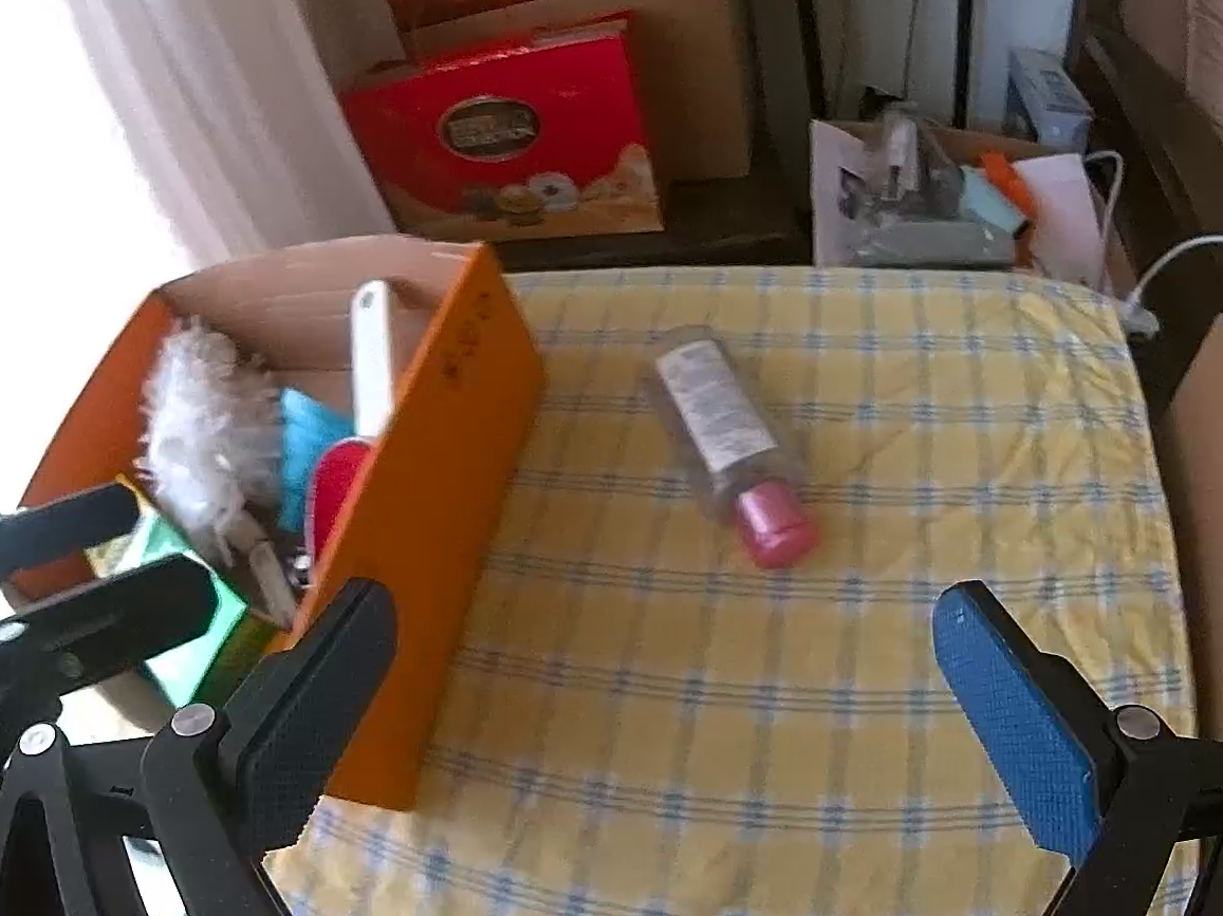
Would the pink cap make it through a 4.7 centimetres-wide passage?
yes
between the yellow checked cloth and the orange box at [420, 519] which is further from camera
the orange box
